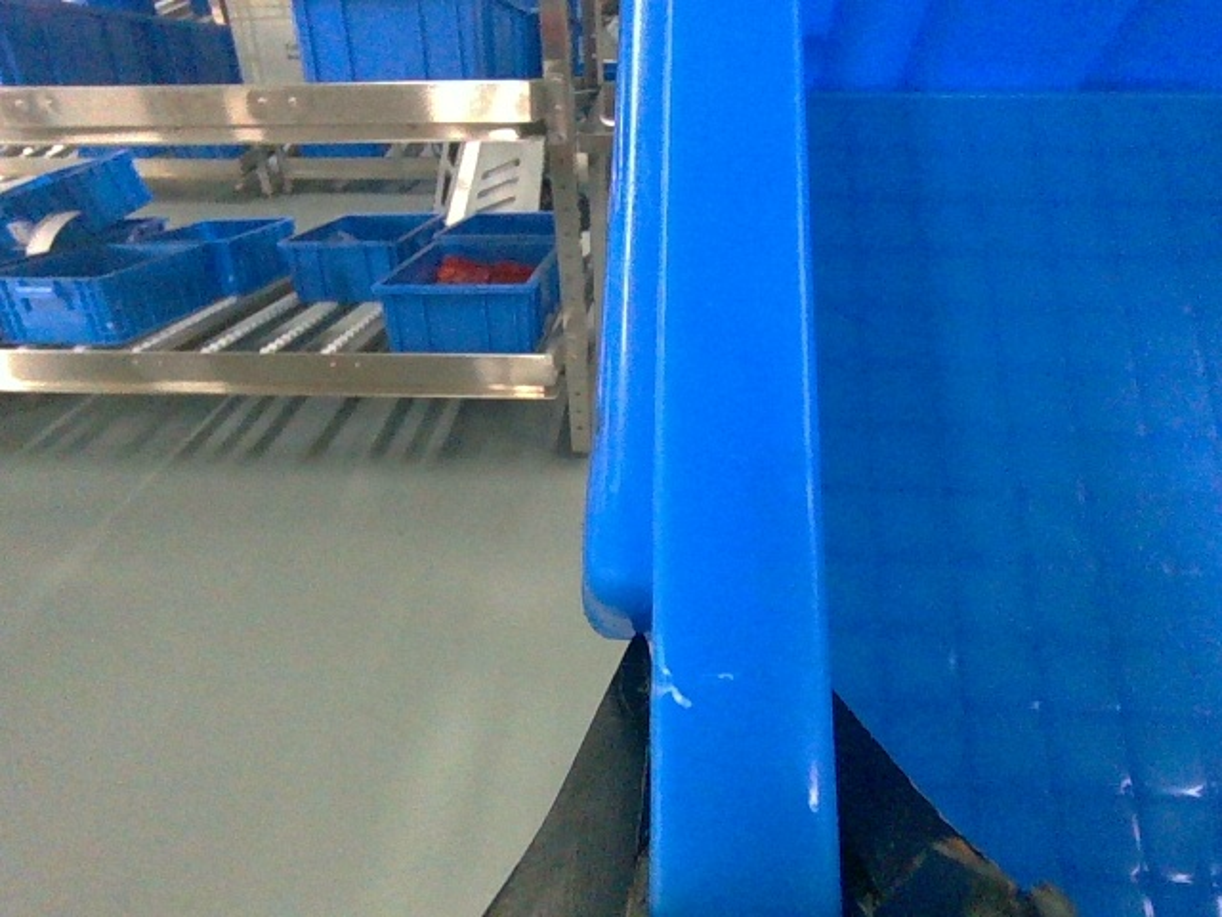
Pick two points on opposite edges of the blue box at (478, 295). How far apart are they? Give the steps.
Physical span ≈ 40.2 cm
Edge pixels: (377, 295), (558, 295)
Span in the image = 558 − 377 = 181 px
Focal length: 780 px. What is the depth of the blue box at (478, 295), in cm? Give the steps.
Distance = focal length × physical span ÷ span in the image = 780 × 40.2 ÷ 181 = 173.2 cm
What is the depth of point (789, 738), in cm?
6.2
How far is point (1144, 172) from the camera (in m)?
0.259
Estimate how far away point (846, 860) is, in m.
0.074
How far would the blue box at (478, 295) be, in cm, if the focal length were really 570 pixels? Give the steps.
Distance = focal length × physical span ÷ span in the image = 570 × 40.2 ÷ 181 = 126.6 cm
